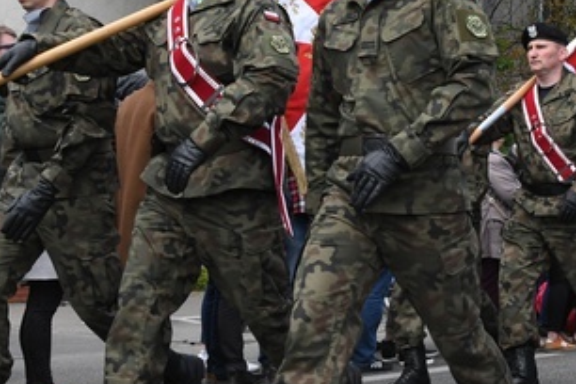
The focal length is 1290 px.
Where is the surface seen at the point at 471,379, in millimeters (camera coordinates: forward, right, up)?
(4230, 603, -617)

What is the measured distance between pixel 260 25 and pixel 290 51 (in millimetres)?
144

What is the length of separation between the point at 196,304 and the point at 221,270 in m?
10.1

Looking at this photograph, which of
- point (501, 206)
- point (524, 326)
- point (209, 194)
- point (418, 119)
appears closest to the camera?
point (418, 119)

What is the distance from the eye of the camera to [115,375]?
475cm

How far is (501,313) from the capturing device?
6904 mm

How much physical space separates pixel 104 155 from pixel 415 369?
8.60 ft

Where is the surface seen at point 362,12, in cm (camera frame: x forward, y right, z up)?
(423, 24, 59)

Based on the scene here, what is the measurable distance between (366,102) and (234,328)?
365 cm

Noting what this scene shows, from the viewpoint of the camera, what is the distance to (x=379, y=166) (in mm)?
3881

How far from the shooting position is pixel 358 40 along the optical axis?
420 cm

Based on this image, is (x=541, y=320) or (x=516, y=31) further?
(x=516, y=31)

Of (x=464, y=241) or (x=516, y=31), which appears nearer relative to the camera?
(x=464, y=241)

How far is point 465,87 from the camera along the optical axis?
3978mm

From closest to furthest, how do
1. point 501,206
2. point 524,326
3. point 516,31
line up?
point 524,326 → point 501,206 → point 516,31

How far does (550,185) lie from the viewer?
7018 mm

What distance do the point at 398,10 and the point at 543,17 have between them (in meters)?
19.2

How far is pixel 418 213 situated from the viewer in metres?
4.04

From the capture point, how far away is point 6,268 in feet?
17.2

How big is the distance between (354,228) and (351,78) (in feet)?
1.65

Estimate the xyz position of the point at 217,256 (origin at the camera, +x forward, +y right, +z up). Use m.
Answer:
(4.76, -0.25, -0.23)

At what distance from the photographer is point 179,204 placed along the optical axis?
15.6ft
